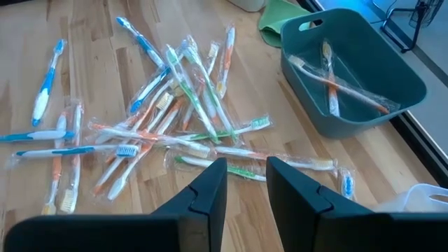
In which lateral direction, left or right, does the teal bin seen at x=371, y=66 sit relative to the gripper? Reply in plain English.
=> For the teal bin, it's right.
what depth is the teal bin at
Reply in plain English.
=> 367 millimeters.
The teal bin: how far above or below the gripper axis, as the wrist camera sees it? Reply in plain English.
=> Estimate: 18 millimeters up.
